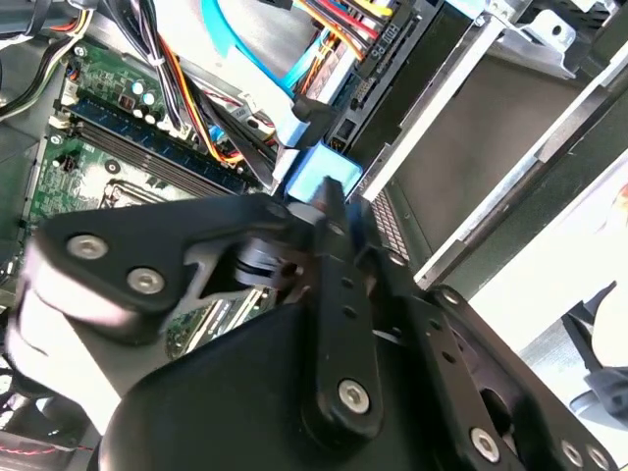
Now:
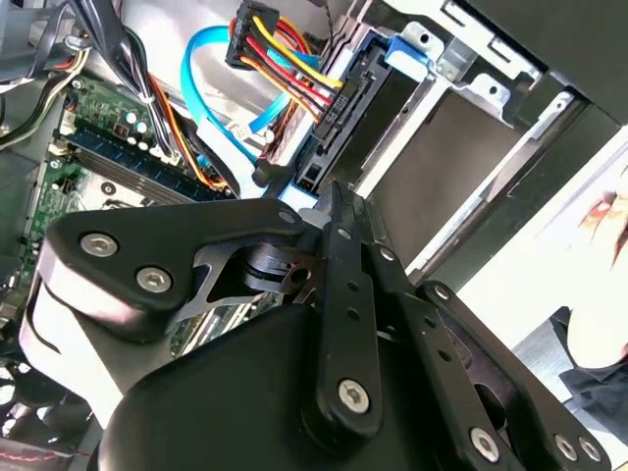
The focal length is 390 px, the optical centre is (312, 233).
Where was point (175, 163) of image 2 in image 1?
[184, 137]
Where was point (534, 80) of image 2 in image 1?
[609, 14]
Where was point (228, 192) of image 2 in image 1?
[240, 170]
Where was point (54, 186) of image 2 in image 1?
[55, 164]
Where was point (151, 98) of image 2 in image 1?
[161, 60]
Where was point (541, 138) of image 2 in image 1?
[612, 84]
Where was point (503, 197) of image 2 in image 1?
[562, 156]
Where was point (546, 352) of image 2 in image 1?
[551, 350]
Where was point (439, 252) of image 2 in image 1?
[484, 221]
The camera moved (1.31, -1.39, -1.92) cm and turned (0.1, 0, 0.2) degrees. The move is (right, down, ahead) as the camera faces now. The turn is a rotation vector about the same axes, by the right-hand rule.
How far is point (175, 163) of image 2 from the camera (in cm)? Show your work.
Match in image 1: (184, 137)
Lens distortion: small
With the camera's turn undone = (184, 137) rotated by (-0.1, 0, -0.2) degrees = (184, 138)
Shift in y = 138 − 163 = -25 px
Pixels from centre = 138 − 233 = -95 px
Depth = (focal length × move down − pixels from centre × move ahead) / shift = (390 × (-1.39) − (-95) × (-1.92)) / (-25) = (-542.1 − 182.4) / (-25) = -724.5 / (-25) = 29.0 cm
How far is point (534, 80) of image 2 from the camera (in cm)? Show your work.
Match in image 1: (609, 14)
Lens distortion: small
With the camera's turn undone = (609, 14) rotated by (-0.1, 0, -0.2) degrees = (608, 14)
Shift in x = 608 − 534 = 74 px
Pixels from centre = 608 − 312 = 296 px
Depth = (focal length × move right − pixels from centre × move ahead) / shift = (390 × 1.31 − 296 × (-1.92)) / 74 = (510.9 − (-568.32)) / 74 = 1079.22 / 74 = 14.6 cm
